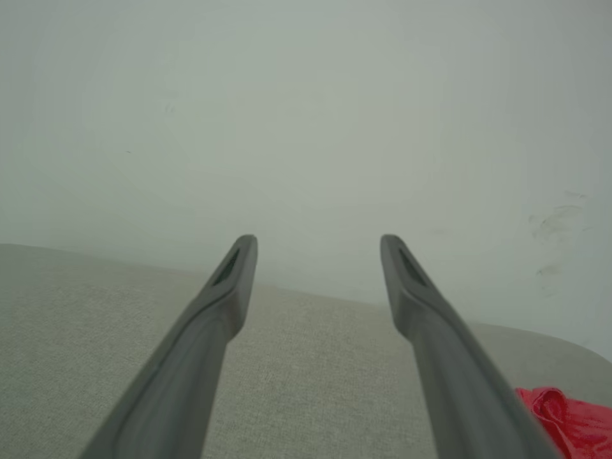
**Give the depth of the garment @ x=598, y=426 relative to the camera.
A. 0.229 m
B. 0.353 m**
A. 0.229 m

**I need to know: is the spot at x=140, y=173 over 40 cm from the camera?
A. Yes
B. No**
A. Yes

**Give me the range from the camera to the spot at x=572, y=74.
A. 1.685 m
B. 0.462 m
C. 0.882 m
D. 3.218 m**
B. 0.462 m

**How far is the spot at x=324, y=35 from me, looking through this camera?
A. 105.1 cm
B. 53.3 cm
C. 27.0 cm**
B. 53.3 cm

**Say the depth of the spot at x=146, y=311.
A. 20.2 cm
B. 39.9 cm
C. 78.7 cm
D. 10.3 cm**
B. 39.9 cm

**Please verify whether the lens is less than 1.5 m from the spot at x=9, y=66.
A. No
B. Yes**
B. Yes

